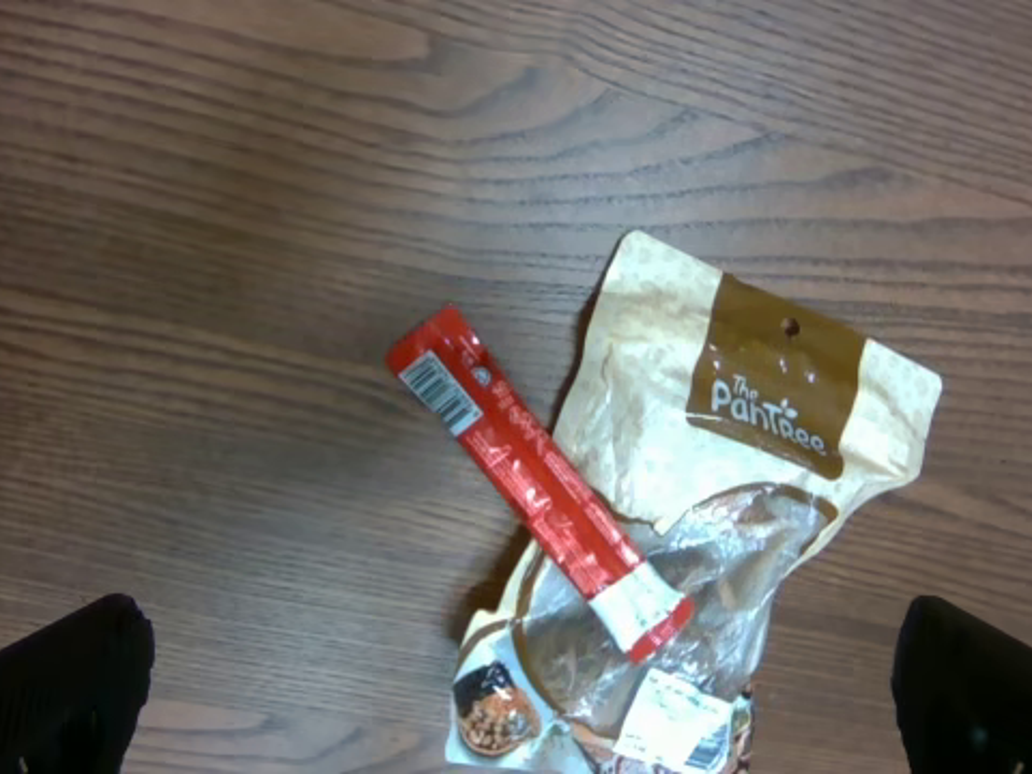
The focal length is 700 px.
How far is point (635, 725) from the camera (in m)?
0.284
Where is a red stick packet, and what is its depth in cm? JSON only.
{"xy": [439, 362], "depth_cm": 26.4}
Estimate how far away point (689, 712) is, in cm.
28.5
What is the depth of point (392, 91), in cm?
24.6
